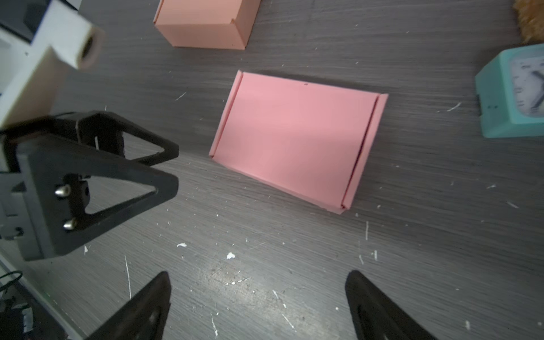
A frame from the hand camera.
Jaw opening for the pink paper box located at (297, 130)?
(a) 5.1 cm (b) 2.5 cm (c) 10.4 cm (d) 21.1 cm
=> c
how far is the orange box located at (208, 24) from the pink paper box located at (297, 130) in real life
(a) 11.2 cm (b) 34.0 cm (c) 19.5 cm
=> c
the depth at the orange box located at (208, 24)?
(a) 25.6 cm (b) 96.2 cm (c) 13.2 cm (d) 49.7 cm
=> a
Length of the pink paper box located at (297, 130) (longest side)?
(a) 7.2 cm (b) 15.5 cm
=> b
